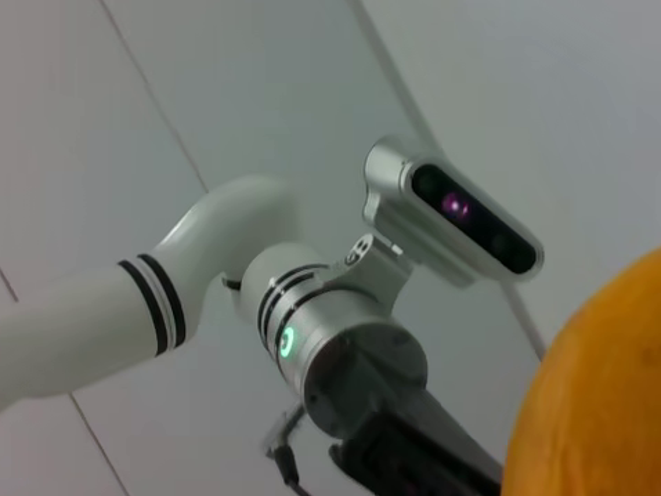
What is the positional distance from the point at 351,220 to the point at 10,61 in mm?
607

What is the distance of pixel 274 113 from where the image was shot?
1361 millimetres

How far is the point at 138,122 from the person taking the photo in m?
1.369

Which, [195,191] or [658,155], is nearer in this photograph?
[658,155]

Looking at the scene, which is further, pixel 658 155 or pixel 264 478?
pixel 264 478

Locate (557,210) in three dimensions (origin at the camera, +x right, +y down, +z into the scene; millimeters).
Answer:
(263, -43, 960)

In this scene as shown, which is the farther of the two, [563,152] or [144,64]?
[144,64]

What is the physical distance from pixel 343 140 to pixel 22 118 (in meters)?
0.516

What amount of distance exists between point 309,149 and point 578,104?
62.8 cm

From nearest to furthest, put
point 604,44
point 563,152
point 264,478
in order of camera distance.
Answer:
point 604,44
point 563,152
point 264,478

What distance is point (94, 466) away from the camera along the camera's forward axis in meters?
1.356

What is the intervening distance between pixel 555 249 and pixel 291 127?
0.515m

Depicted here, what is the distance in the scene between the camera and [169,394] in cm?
135.3

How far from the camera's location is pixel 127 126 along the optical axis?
1369 mm

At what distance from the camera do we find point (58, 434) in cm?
136.0

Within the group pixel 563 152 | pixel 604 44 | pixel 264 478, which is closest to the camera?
pixel 604 44

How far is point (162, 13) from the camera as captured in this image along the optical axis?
1380mm

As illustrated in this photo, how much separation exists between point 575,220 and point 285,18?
0.656m

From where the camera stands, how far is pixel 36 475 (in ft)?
4.460

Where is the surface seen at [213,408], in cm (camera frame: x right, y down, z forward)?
(-18.6, 25.6, 135.0)

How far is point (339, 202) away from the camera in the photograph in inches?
53.12

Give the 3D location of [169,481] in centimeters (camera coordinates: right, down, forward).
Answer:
(-25.4, 37.0, 134.7)

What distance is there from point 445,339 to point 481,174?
0.320 metres
